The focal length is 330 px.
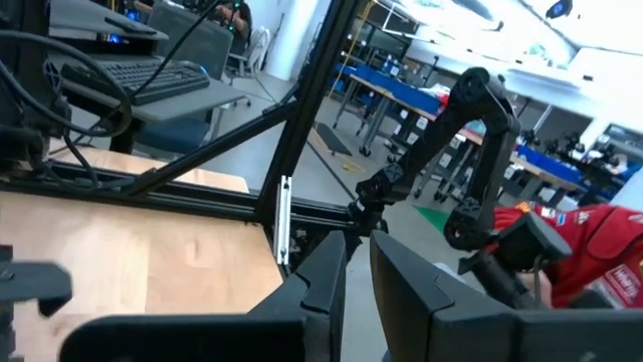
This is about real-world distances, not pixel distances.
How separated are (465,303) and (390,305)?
2.6cm

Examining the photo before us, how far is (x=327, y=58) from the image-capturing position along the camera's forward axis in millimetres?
497

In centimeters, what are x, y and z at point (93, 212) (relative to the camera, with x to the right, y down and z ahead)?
(-32.6, 4.0, 45.7)

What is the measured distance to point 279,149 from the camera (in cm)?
55.9

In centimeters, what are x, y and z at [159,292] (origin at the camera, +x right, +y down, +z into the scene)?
(-19.7, 12.8, 38.6)

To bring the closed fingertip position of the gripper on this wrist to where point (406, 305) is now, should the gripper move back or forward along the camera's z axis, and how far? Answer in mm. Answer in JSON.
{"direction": "back", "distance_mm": 38}

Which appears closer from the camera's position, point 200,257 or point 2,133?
point 2,133

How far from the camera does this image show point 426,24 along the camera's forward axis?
17.095ft

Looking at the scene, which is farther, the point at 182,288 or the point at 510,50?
the point at 510,50

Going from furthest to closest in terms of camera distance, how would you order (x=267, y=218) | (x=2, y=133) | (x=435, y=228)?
(x=435, y=228)
(x=267, y=218)
(x=2, y=133)

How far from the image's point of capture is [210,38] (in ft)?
6.356

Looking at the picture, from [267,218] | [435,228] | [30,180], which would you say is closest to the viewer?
[30,180]

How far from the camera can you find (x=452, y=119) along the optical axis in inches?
23.10

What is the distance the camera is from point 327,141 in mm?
4719

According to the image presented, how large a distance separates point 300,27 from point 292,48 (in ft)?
1.157

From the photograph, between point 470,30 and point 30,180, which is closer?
point 30,180

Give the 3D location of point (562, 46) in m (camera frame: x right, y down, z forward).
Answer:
(3.623, -2.100, 4.902)

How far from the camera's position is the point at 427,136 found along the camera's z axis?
0.623 meters

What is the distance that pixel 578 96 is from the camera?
469.5 cm

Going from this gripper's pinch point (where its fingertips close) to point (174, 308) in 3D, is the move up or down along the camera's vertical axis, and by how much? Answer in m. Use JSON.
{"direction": "down", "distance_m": 0.124}

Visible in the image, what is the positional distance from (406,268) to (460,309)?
0.019m

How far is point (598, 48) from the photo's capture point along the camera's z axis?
181.51 inches

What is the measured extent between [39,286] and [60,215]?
33.8 cm

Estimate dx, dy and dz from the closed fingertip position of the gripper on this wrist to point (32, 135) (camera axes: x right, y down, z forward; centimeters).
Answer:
(-23.9, -5.8, 14.3)

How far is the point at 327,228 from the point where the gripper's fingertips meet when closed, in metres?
0.571

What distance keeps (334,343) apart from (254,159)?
3073 mm

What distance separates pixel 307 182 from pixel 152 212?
265.9cm
